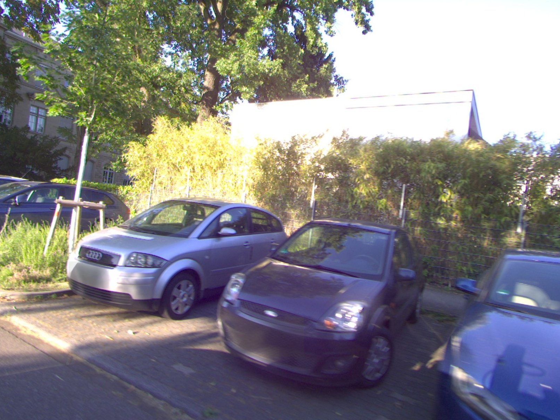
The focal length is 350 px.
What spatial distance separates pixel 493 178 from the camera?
7571 mm

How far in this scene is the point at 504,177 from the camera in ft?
23.2

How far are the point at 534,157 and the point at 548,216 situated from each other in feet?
4.38

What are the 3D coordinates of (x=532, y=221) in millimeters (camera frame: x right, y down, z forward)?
(5726, 248, 7492)

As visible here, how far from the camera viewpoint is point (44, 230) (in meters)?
7.69

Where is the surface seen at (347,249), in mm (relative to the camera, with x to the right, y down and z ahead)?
(864, 484, 4393)

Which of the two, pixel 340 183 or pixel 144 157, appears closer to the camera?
pixel 340 183

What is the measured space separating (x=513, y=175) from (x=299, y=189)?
531 cm

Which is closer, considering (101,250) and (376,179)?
(101,250)

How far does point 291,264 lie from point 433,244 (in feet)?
18.6

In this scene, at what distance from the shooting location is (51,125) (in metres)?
45.3

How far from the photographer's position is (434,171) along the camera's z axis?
7.51 metres

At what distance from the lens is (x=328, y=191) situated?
966 cm

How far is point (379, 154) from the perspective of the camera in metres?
8.48

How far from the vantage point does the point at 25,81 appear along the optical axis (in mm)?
6078

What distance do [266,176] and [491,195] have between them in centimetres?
615

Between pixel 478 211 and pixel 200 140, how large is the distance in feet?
27.5

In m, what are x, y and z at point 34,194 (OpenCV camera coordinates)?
(-6.59, -0.40, 9.73)

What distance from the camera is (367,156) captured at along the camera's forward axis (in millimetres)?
8660

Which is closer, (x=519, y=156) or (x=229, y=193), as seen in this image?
(x=519, y=156)

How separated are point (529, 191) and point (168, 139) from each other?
1094 cm

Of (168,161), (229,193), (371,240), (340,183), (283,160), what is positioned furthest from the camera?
(168,161)

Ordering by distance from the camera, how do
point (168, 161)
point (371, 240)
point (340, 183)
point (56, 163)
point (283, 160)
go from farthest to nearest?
1. point (56, 163)
2. point (168, 161)
3. point (283, 160)
4. point (340, 183)
5. point (371, 240)
